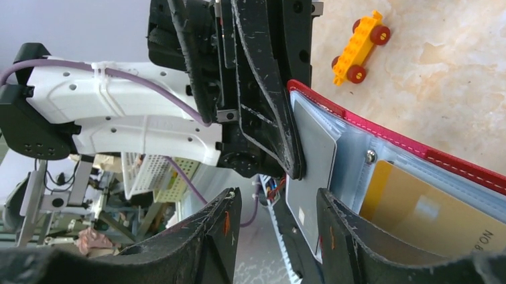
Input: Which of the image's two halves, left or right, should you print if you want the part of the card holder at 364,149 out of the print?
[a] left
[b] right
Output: a
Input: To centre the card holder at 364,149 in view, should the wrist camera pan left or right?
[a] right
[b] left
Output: a
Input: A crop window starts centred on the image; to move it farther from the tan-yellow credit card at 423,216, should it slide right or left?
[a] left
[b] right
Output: a
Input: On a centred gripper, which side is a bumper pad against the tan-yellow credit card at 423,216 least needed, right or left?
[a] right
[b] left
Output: b
